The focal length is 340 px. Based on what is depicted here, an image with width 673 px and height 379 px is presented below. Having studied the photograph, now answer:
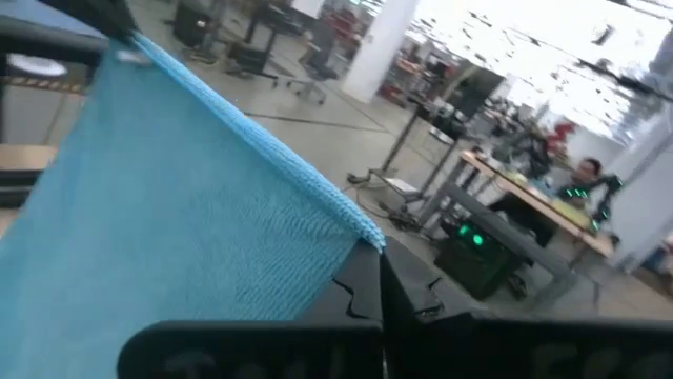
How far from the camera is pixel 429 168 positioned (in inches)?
139.97

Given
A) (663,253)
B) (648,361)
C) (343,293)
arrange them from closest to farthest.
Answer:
(648,361)
(343,293)
(663,253)

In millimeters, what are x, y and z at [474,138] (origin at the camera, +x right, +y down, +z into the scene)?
(1262, -475, 3068)

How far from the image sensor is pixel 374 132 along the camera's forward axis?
13.858 ft

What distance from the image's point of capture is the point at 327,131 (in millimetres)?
3676

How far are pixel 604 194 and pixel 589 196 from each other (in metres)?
0.12

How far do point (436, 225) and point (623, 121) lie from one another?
2449mm

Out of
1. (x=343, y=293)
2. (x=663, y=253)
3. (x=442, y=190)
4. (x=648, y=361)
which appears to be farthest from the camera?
(x=663, y=253)

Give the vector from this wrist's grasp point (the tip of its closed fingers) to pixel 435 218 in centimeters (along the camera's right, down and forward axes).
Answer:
(81.1, 20.5, 266.6)

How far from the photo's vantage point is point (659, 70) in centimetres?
326.4

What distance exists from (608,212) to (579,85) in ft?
5.15

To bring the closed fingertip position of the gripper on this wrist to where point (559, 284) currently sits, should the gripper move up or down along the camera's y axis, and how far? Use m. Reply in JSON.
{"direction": "down", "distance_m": 0.640}

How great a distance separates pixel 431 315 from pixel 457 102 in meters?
3.31

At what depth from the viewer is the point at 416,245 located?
2580mm

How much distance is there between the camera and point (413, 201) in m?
3.04

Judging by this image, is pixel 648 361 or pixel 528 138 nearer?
pixel 648 361

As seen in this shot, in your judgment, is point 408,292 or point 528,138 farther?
point 528,138

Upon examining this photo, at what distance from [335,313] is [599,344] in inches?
1.49

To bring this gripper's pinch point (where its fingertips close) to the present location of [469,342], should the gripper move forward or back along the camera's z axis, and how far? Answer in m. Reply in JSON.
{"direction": "back", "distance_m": 0.065}

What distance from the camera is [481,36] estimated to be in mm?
3770

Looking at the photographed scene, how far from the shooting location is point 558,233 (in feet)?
7.87

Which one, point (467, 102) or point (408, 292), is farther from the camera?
point (467, 102)

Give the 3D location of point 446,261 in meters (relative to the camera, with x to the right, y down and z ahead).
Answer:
(0.822, 0.520, 2.509)

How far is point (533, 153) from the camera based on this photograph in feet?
10.26

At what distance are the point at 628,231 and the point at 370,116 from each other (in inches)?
123.26

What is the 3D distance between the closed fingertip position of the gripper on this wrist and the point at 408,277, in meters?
0.03

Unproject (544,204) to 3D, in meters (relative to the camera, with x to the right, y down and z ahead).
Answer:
(1.322, 0.087, 2.138)
